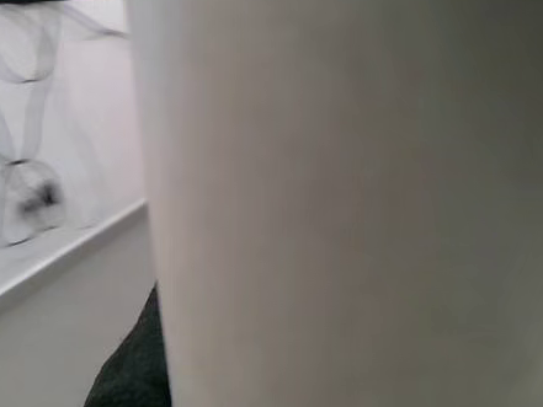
- the spot at 395,10 / the white tube located at 384,218 distance: 0.020 m
- the white tube located at 384,218 z-depth: 0.049 m
- the spot at 154,25 ↔ the spot at 463,164 distance: 0.035 m
- the spot at 225,23 depth: 0.050 m
